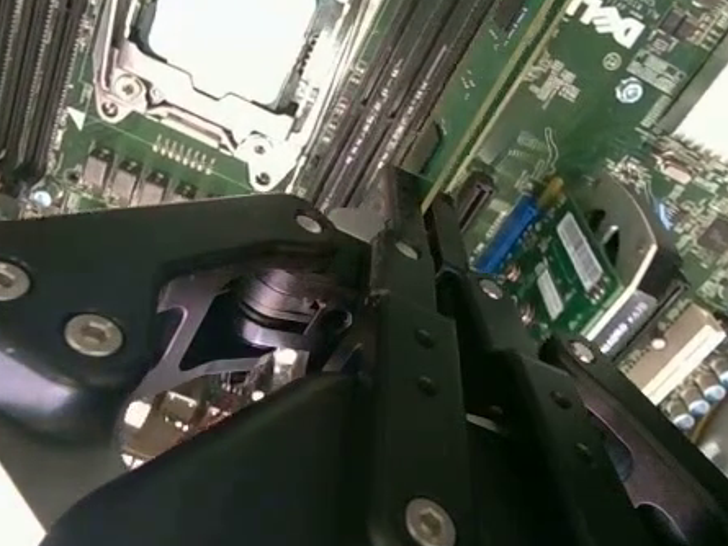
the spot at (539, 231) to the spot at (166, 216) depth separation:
4 inches.
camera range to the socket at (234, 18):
7 inches.
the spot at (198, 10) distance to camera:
7 inches.
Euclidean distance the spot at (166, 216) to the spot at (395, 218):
2 inches.
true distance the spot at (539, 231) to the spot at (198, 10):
5 inches.
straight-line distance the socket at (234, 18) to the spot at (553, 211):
5 inches.
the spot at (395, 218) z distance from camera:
6 inches.
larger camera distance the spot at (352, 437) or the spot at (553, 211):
The spot at (553, 211).
